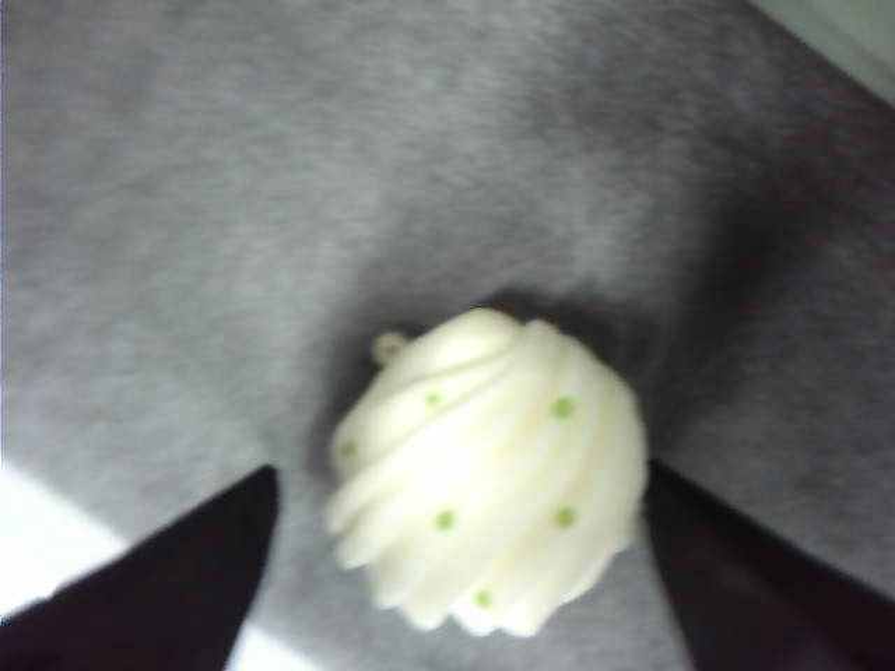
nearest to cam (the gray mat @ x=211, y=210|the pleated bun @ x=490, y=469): the pleated bun
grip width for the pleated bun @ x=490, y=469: 5.5 centimetres
